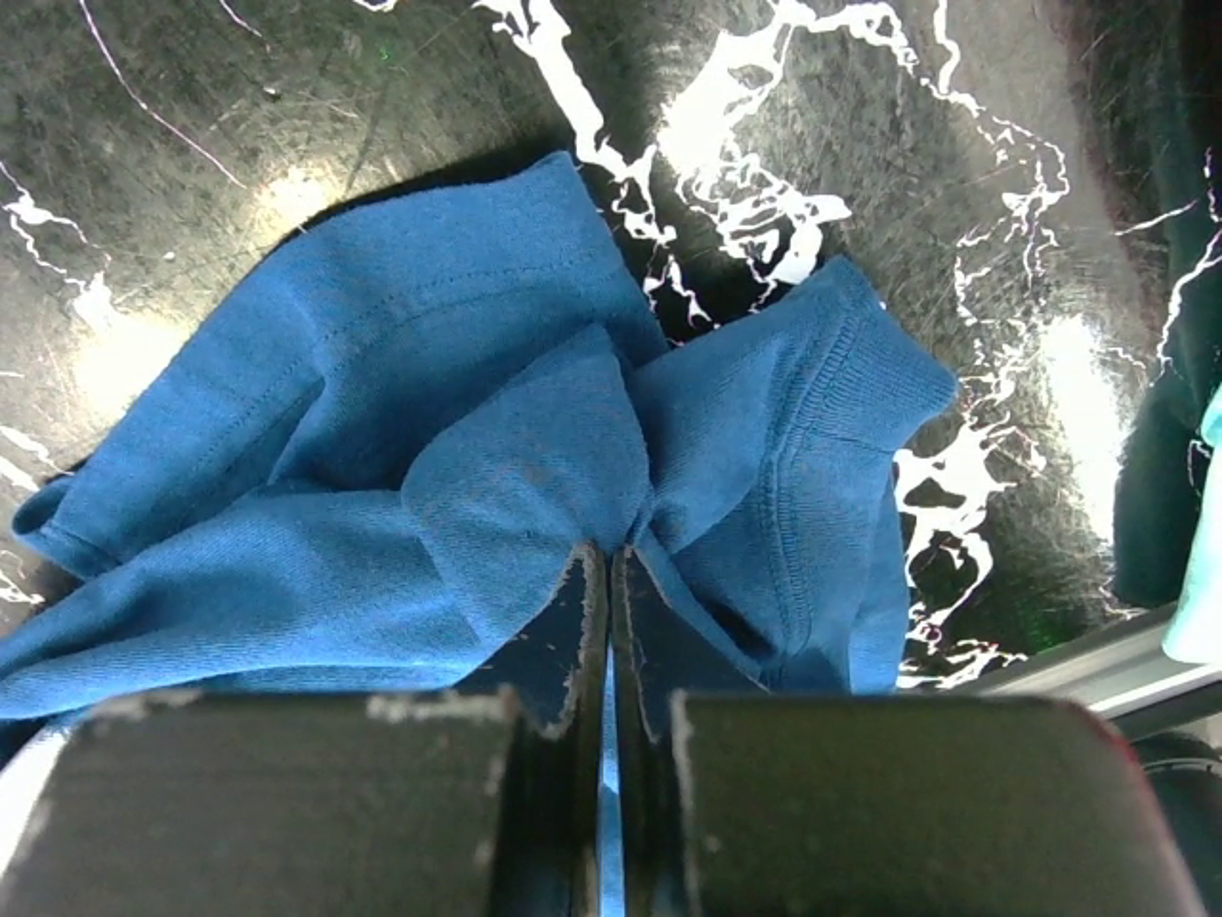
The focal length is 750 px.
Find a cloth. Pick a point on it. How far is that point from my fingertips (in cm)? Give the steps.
Where the fingertips would meet: pixel (609, 564), depth ~ 14.9 cm
Cloth: pixel (440, 396), depth ~ 16.2 cm
Forward = object depth - fingertip depth = 16.2 - 14.9 = 1.3 cm
Right of the fingertips ~ -3.7 cm
Down from the fingertips ~ -3.5 cm
Distance = sqrt(forward**2 + right**2 + down**2) = sqrt(1.3**2 + (-3.7)**2 + (-3.5)**2) = 5.3 cm
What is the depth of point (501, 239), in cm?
14.5
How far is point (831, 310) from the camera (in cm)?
14.5
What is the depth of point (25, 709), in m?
0.161
